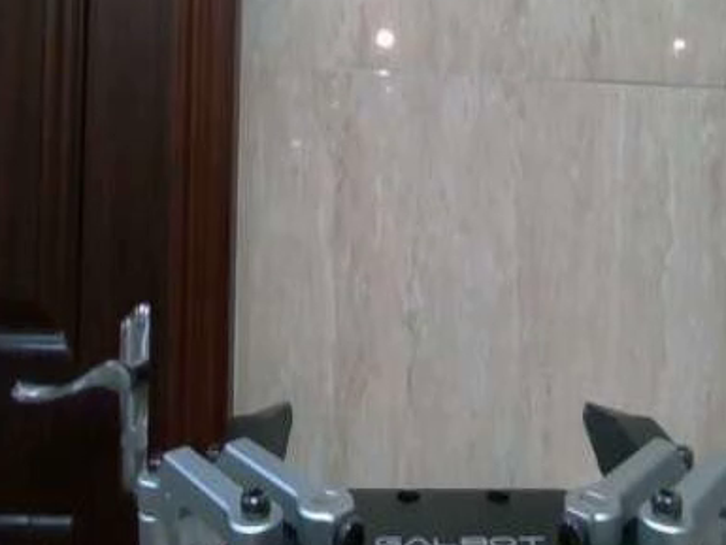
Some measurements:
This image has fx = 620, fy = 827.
From the camera, how far is pixel (677, 544)? (Unit: centimetres) Reply in plain English.

Along the camera's viewing axis, pixel (677, 544) is 12.2 centimeters out.

Please report the distance between the lens and pixel (434, 161). (Unit: centimetres) Reply in plain English.

The camera sees pixel (434, 161) at a depth of 53.3 centimeters.

Which one is farther, camera-wise: pixel (685, 14) or pixel (132, 298)? Reply in plain English.

Looking at pixel (685, 14) and pixel (132, 298), the one further back is pixel (132, 298).

Pixel (221, 378) vs pixel (144, 304), which is nearer the lens? Reply in plain English.

Comparing how far pixel (221, 378) and pixel (144, 304) are from the camera, the nearer is pixel (221, 378).

